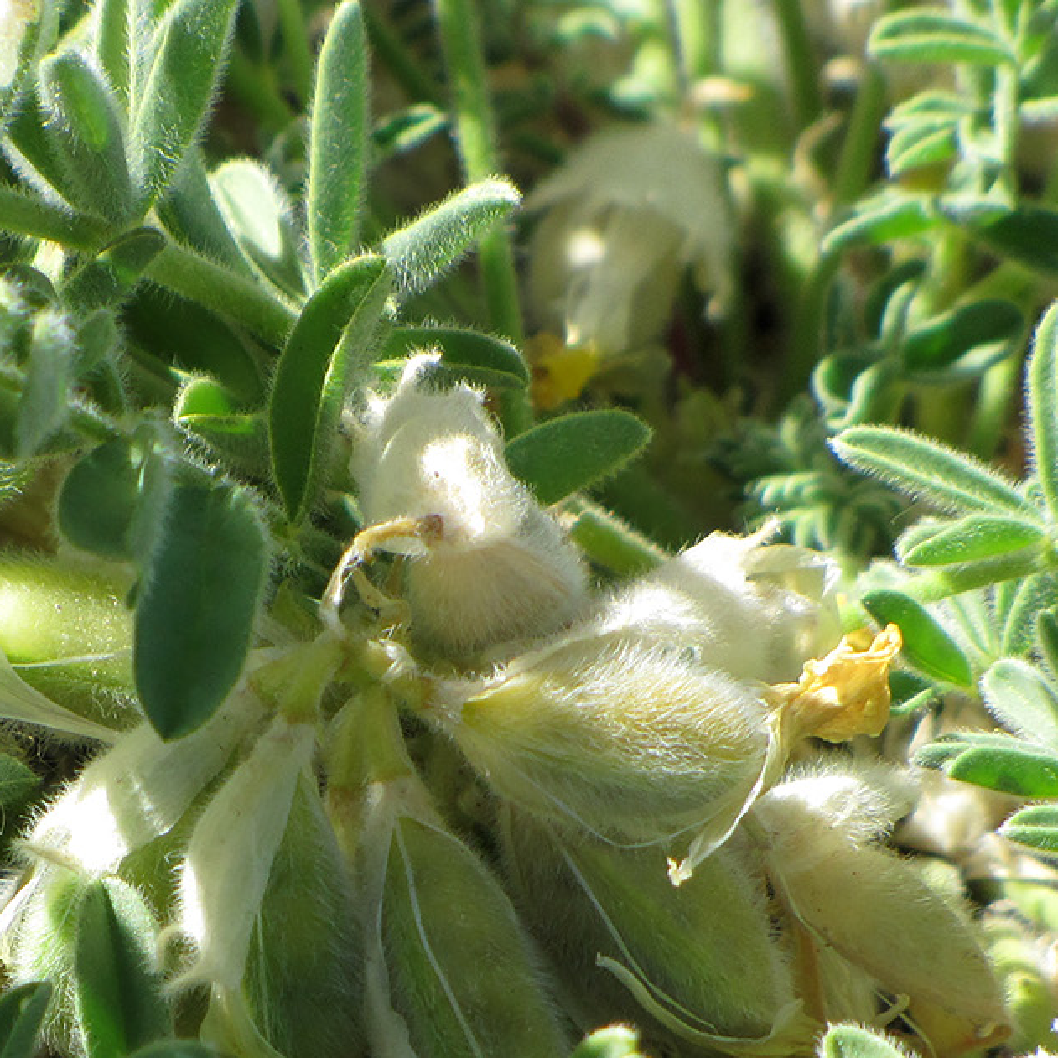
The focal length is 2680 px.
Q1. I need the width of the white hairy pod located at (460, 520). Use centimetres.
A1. 0.9 cm

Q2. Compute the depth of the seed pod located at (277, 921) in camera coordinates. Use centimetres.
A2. 14.2 cm

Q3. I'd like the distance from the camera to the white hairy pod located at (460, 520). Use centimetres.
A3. 14.7 cm

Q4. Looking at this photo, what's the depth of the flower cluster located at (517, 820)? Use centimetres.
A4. 15.2 cm

